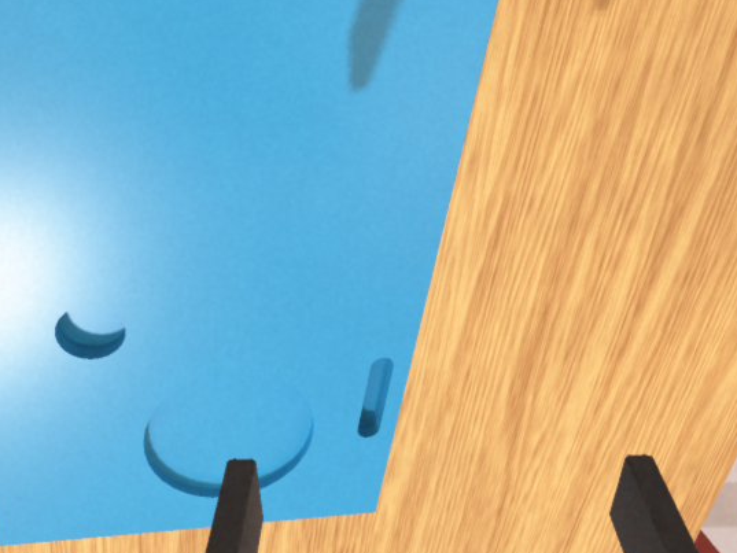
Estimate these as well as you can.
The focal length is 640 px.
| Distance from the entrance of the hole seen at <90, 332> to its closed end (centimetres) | 0.6 |
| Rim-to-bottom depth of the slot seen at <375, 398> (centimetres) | 0.8 |
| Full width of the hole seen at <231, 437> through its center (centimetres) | 5.0 |
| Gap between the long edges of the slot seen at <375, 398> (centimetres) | 0.7 |
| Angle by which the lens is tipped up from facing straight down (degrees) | 33 |
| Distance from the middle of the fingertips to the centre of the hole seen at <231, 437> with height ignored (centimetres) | 7.3 |
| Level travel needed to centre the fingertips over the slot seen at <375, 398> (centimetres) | 6.1 |
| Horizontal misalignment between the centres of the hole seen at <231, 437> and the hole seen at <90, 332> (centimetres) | 5.4 |
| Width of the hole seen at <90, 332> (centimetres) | 1.7 |
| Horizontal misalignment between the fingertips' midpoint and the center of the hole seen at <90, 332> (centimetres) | 6.7 |
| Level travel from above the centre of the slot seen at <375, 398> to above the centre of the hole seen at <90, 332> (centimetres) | 8.5 |
